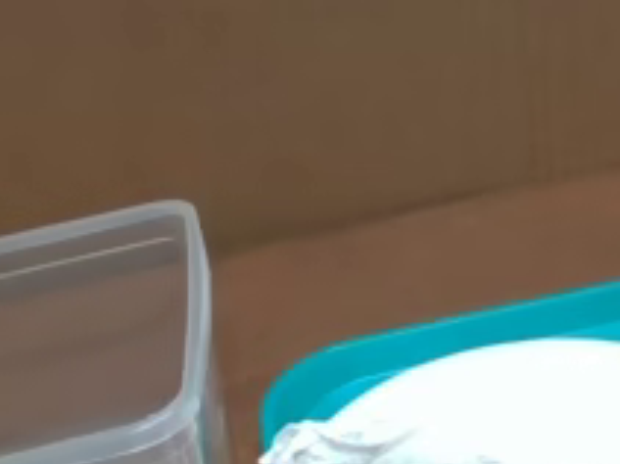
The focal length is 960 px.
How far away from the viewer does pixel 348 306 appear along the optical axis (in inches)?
20.48

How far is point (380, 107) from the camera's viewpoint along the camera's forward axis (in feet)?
1.974

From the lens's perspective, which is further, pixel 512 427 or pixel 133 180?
pixel 133 180

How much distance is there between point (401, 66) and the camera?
0.592 metres

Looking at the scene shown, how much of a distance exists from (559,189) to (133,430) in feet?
1.321

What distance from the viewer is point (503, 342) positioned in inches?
17.77

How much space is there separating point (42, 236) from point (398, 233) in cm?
23.9

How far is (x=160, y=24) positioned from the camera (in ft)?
1.888

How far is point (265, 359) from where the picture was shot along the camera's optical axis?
48.3cm

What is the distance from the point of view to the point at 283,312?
1.733ft

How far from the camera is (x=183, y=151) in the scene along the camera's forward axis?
23.90 inches

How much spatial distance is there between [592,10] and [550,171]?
103 mm

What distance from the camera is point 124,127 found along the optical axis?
599 millimetres

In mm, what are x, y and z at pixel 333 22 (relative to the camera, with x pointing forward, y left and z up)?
(579, -15, 122)

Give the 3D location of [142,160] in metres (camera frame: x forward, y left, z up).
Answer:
(0.609, 0.104, 0.043)

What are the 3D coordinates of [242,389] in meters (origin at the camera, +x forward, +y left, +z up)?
(0.463, 0.033, -0.077)

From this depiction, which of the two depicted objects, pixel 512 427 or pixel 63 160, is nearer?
pixel 512 427

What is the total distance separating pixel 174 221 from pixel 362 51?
21.9cm

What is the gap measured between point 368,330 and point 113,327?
13.1cm

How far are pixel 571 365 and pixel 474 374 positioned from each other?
0.134ft
